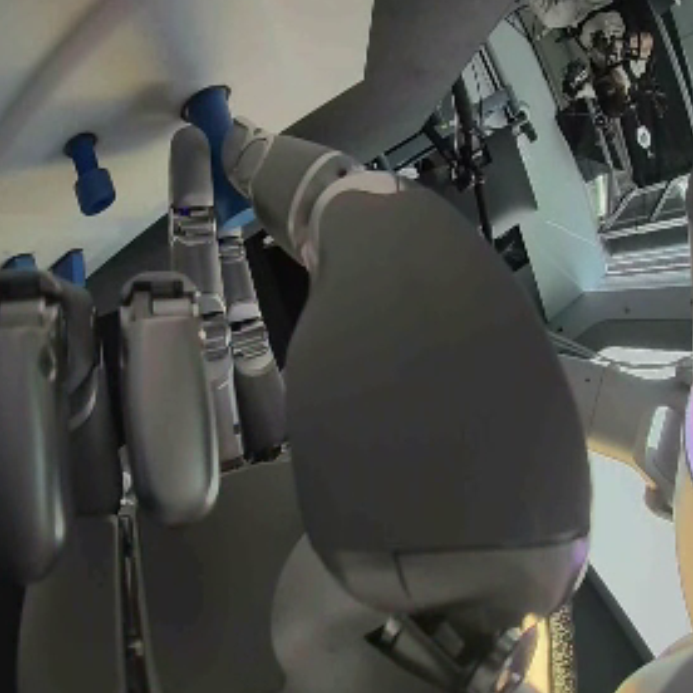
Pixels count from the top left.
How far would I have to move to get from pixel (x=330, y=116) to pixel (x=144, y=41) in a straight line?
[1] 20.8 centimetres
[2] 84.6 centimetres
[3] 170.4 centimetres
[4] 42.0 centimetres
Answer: [1]
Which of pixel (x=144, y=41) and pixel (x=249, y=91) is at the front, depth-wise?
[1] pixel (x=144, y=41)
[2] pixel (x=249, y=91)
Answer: [1]
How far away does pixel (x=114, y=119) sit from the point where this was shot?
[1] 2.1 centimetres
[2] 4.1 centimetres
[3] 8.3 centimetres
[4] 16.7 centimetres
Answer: [3]
